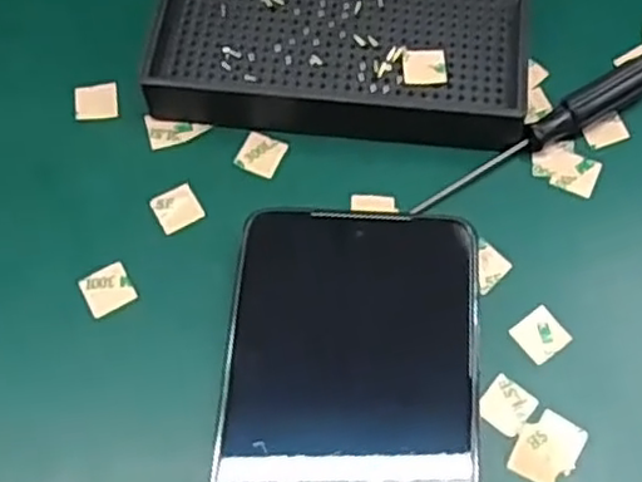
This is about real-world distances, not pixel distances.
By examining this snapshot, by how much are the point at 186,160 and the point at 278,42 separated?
5.5 centimetres

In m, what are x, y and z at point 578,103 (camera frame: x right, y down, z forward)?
(0.093, -0.049, 0.292)

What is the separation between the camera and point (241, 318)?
265 millimetres

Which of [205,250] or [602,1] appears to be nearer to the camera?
[205,250]

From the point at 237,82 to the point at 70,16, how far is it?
82 millimetres

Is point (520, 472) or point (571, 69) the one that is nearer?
point (520, 472)

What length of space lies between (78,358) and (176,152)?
8.1 cm

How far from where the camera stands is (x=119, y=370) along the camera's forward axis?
0.273 m

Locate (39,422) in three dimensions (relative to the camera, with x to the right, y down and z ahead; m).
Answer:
(-0.089, 0.057, 0.270)

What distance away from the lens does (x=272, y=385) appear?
0.258 metres

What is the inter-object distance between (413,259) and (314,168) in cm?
5.6

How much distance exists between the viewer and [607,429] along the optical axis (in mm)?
257

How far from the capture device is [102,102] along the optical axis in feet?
1.041

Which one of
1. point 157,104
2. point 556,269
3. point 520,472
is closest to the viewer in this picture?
point 520,472

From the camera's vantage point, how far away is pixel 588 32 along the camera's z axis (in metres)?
0.319

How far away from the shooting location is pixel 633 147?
297 mm

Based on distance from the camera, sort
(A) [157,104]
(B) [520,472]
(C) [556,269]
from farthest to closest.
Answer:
(A) [157,104]
(C) [556,269]
(B) [520,472]

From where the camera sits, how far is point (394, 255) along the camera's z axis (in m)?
0.271

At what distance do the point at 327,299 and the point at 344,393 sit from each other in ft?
0.100

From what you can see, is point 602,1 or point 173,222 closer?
point 173,222

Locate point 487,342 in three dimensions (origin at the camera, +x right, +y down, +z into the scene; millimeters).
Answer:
(55, 33, 270)

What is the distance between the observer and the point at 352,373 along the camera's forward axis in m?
0.259

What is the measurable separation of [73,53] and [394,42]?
0.125 meters
